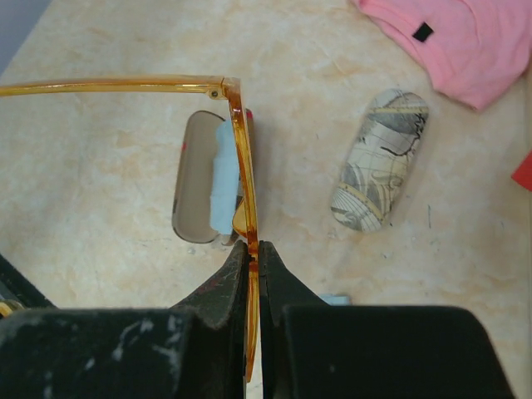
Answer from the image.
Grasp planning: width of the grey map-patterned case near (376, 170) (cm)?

About 5.9 centimetres.

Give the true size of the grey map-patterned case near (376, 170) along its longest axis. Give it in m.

It's 0.155 metres long.

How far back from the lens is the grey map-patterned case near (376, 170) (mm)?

326 millimetres from the camera.

